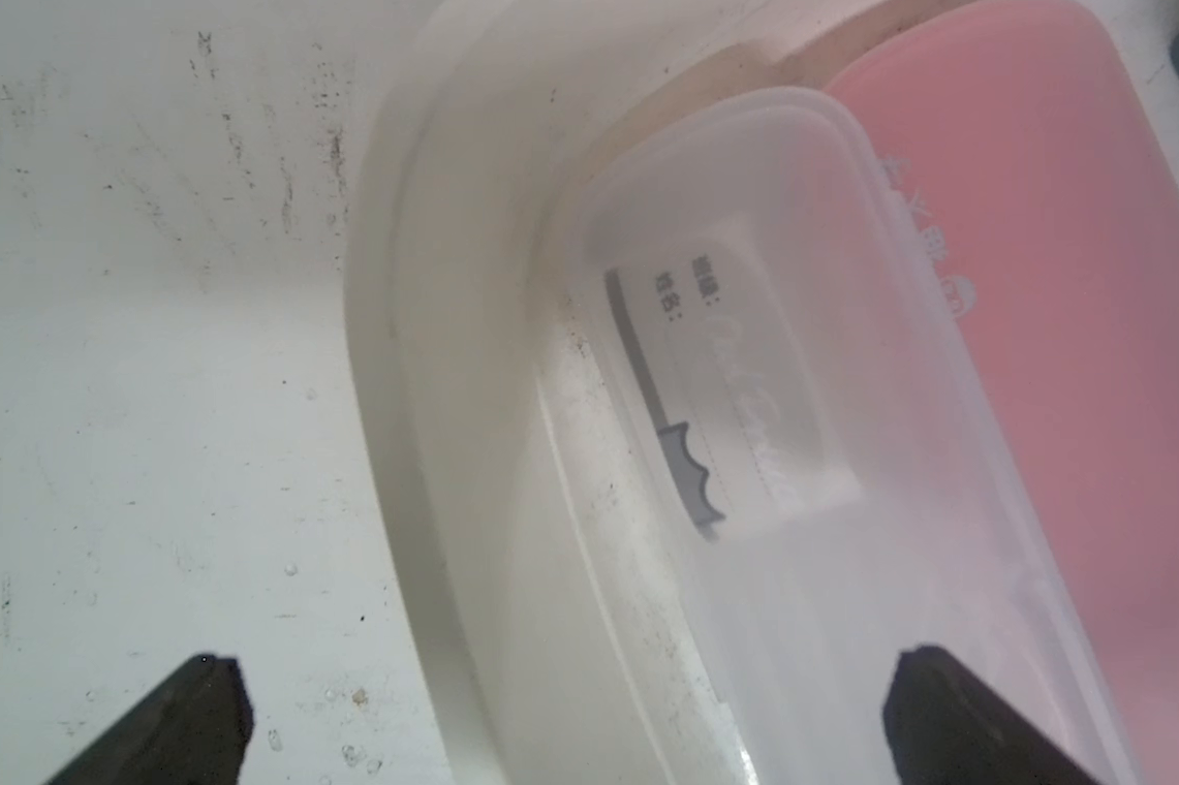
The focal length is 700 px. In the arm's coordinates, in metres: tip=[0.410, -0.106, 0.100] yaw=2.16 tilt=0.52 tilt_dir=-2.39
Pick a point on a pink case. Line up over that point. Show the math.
Pink case: pixel (1143, 416)
Where the gripper would land: (604, 508)
Gap right in the picture ≈ 0.123 m
Gap up in the picture ≈ 0.026 m
Picture right, in the arm's axes = (cos(yaw), sin(yaw)) = (cos(2.16), sin(2.16)) = (-0.556, 0.831)
Picture up, in the arm's axes = (-sin(yaw), cos(yaw)) = (-0.831, -0.556)
Move = gap right · picture right + gap up · picture up = 0.123 · (-0.556, 0.831) + 0.026 · (-0.831, -0.556) = (-0.090, 0.088) m
Goal = tip + move = (0.410, -0.106) + (-0.090, 0.088) = (0.320, -0.018) m
Length of the move = √((-0.090)² + 0.088²) = 0.126 m
Lined up already (within 0.02 m)? 0.126 ≥ 0.02, so no
